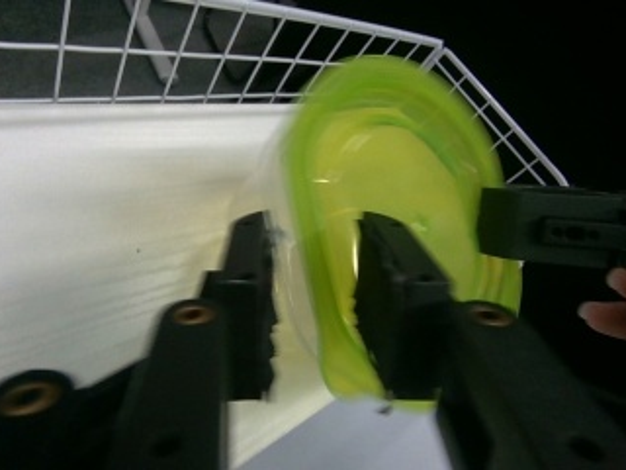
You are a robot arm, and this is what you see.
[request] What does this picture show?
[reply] A dark gripper is holding the side of a plastic container, with a white surface and a wire rack behind it.
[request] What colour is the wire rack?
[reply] White
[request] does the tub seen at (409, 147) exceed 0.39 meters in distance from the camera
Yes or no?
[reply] No.
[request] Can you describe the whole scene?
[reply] Black gripper jaws are closed around the wall of a rounded, green-rimmed plastic container, which is blurred in places. Behind it are a pale flat surface and a wire grid, and the background beyond is very dark. Someone's fingertips are just visible at the right edge.
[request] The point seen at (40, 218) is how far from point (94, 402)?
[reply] Close to 0.109 meters.
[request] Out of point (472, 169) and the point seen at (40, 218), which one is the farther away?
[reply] Probably point (472, 169).
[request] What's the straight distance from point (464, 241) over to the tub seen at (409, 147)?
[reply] Roughly 0.042 meters.
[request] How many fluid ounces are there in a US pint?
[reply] There are 16 US fluid ounces in a US pint.
